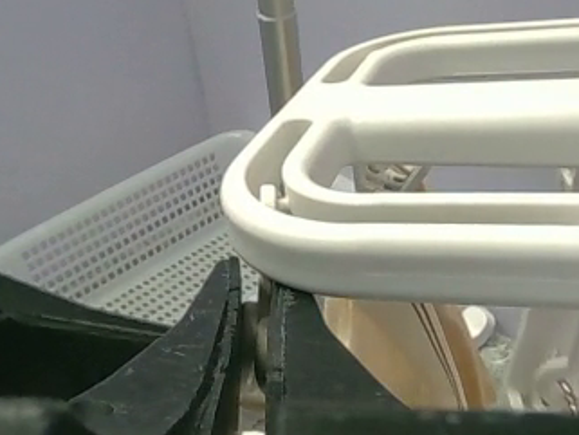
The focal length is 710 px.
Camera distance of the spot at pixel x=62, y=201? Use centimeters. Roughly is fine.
That's 81 centimetres.
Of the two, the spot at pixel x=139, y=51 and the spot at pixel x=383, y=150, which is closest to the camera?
Going with the spot at pixel x=383, y=150.
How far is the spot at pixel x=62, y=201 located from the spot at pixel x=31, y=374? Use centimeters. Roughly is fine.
Around 65 centimetres.
